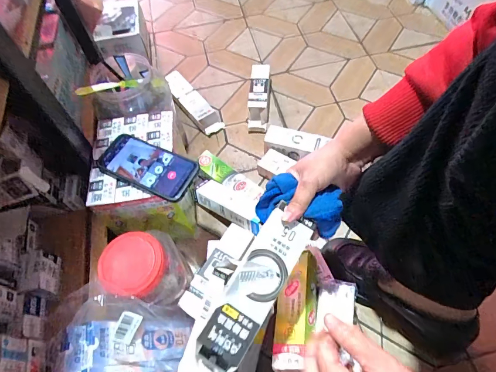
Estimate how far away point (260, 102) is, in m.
0.807
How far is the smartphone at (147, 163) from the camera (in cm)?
53.7
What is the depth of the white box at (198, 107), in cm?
84.8
